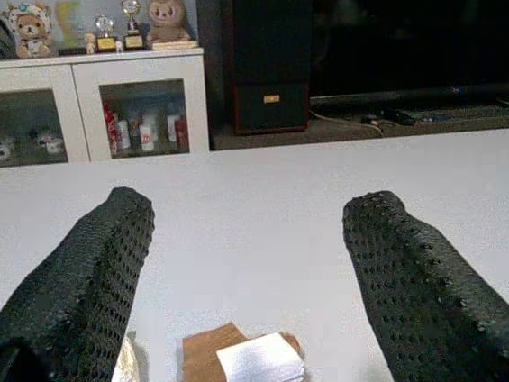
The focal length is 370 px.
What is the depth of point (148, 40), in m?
1.278
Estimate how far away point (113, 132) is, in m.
1.130
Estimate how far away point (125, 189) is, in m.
0.103
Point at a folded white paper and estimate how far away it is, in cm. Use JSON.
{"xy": [245, 369], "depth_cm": 20.1}
